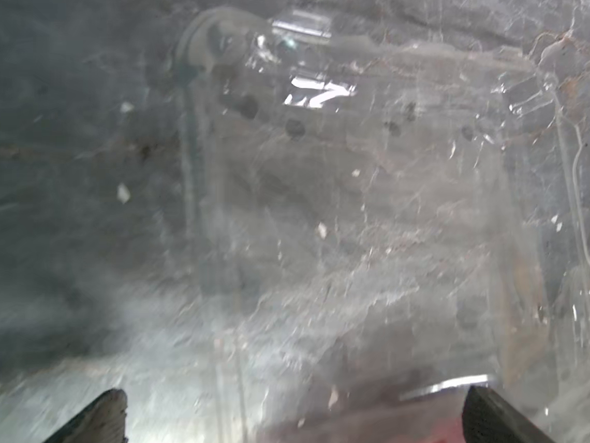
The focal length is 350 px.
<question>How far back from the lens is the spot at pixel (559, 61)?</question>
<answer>0.194 m.</answer>
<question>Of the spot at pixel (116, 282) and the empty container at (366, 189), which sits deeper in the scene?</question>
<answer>The empty container at (366, 189).</answer>
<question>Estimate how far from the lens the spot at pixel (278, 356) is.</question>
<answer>0.136 m.</answer>
